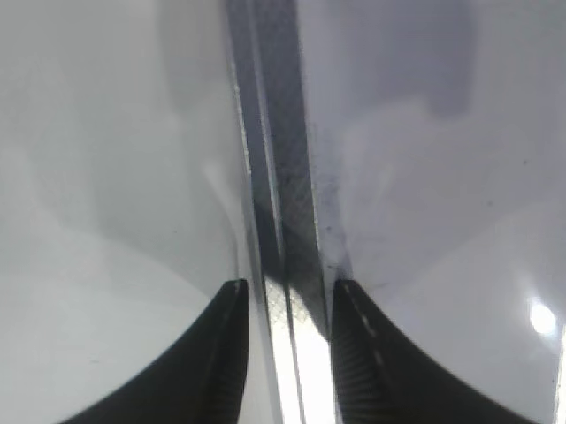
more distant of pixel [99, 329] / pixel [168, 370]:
pixel [99, 329]
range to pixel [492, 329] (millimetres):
137
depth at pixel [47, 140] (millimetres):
111
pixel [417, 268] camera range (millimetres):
129
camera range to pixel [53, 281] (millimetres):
121
